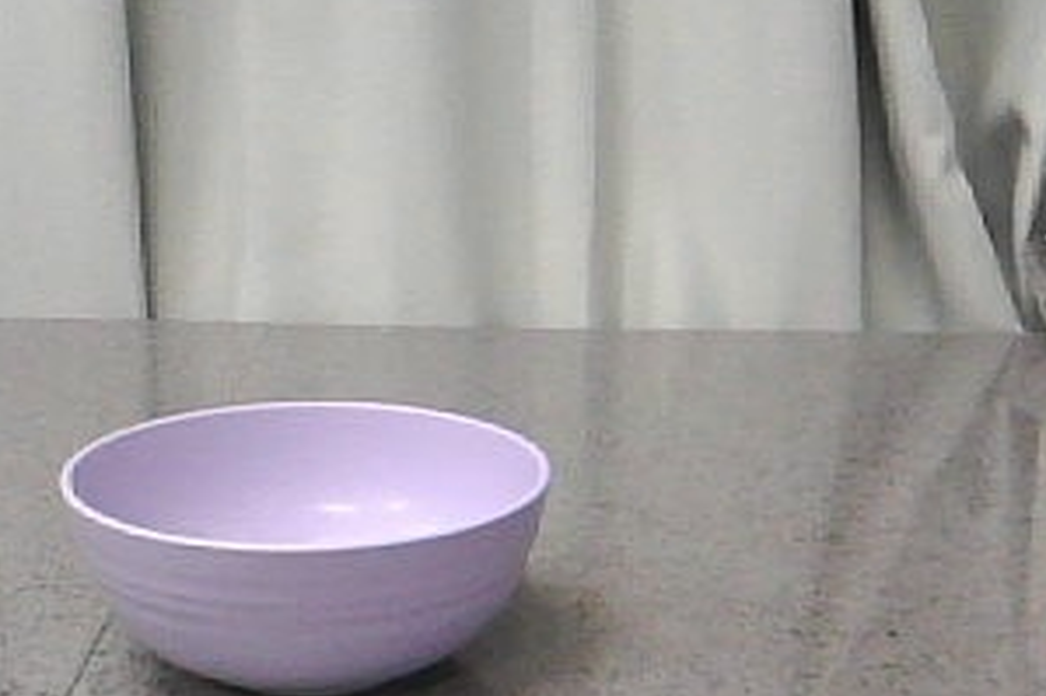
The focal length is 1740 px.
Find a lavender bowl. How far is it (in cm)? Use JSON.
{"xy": [313, 515], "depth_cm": 54.7}
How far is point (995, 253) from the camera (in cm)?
95.2
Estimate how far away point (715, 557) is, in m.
0.604
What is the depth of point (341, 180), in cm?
91.8
